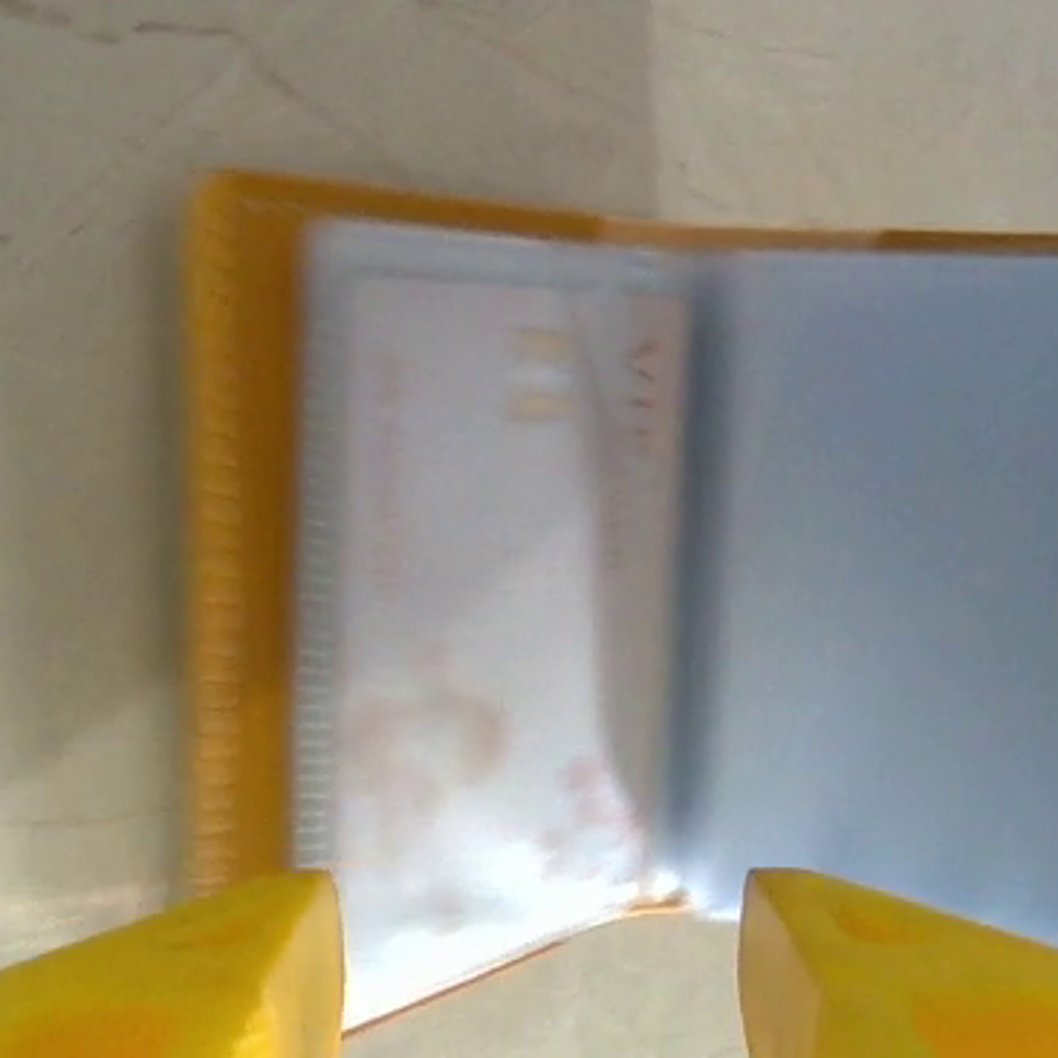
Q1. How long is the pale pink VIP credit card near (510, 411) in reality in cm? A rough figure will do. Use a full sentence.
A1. The physical length of the pale pink VIP credit card near (510, 411) comes to roughly 9 centimeters.

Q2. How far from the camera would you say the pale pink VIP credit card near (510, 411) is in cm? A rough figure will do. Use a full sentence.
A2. The scene depth at the pale pink VIP credit card near (510, 411) is 14 centimeters.

